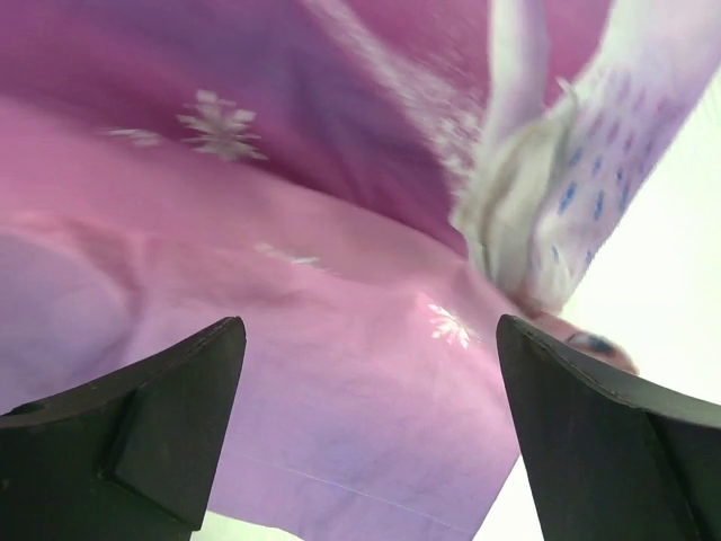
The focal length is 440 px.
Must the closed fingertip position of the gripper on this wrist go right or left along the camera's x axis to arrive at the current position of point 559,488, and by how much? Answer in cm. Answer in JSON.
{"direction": "right", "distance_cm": 4.4}

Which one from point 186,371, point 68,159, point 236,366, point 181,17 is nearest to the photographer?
point 186,371

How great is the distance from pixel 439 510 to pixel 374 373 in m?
0.104

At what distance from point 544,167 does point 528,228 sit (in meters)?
0.031

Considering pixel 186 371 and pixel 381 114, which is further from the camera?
pixel 381 114

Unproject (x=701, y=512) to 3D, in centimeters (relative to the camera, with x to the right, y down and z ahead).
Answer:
(4.6, 3.3, 6.1)

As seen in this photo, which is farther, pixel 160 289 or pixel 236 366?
pixel 160 289

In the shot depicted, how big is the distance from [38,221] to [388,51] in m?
0.206

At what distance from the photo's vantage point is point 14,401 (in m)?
0.268

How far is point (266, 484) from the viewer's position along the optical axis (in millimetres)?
276

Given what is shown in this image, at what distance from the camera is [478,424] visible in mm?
258

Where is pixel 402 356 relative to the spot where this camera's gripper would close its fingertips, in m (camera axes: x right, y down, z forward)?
(0.020, 0.029, 0.098)

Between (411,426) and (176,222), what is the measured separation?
0.577 feet

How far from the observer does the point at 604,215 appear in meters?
0.221

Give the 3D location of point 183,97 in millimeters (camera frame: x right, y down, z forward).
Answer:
(-89, -85, 213)

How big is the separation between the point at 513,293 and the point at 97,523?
204mm

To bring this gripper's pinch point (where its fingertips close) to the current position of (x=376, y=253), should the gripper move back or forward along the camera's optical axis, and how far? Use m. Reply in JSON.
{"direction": "forward", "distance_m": 0.083}

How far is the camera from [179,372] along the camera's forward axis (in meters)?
0.101

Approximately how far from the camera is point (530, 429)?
119 millimetres

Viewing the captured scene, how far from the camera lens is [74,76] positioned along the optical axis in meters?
0.214

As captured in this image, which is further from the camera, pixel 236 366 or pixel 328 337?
pixel 328 337

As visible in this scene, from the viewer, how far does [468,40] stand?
203 mm

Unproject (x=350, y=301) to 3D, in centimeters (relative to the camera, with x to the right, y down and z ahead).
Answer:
(-0.8, 1.6, 23.9)

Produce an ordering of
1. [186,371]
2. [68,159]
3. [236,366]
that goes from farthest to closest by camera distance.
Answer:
[68,159] > [236,366] > [186,371]

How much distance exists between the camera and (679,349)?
24.0 cm

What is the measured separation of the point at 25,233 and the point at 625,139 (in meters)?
0.318

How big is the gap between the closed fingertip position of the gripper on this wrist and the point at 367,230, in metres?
0.089
